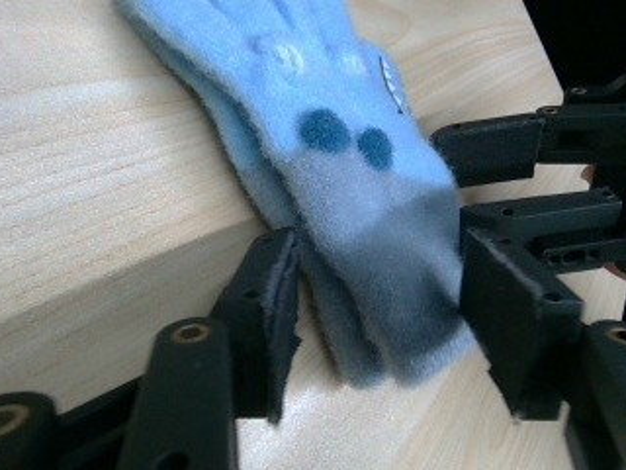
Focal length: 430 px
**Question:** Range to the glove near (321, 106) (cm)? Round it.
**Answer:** 11 cm.

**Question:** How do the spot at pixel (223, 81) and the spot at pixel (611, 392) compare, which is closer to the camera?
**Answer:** The spot at pixel (611, 392).

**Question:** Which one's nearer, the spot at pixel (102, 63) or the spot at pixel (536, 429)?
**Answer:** The spot at pixel (102, 63).

